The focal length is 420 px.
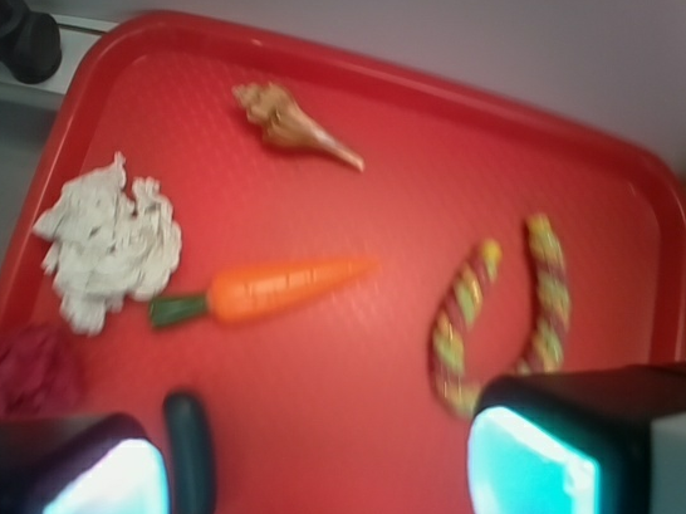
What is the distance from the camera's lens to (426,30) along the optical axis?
240 millimetres

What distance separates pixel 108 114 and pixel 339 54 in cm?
15.0

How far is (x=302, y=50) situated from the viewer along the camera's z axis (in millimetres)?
261

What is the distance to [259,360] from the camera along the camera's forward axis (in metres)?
0.225

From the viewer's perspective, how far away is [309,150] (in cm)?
25.7

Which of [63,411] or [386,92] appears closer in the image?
[63,411]

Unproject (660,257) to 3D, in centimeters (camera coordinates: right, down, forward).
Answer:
(21.3, -0.1, 27.3)

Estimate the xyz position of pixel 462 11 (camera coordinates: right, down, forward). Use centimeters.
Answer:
(6.5, -13.3, 22.4)

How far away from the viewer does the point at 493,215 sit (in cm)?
26.3

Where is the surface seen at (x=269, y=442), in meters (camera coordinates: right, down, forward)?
(-0.040, 0.101, 0.218)

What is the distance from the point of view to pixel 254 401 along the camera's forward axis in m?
0.221

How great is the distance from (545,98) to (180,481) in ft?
1.001

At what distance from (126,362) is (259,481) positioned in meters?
0.097

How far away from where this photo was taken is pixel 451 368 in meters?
0.231

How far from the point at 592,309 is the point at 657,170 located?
10.7 centimetres

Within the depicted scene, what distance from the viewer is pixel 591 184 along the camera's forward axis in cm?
27.8

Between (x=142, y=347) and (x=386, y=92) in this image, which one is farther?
(x=386, y=92)

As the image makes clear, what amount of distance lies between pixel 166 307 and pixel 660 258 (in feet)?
1.023

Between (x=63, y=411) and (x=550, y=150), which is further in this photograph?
(x=550, y=150)

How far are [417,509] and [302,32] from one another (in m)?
0.291

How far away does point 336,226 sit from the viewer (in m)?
0.249
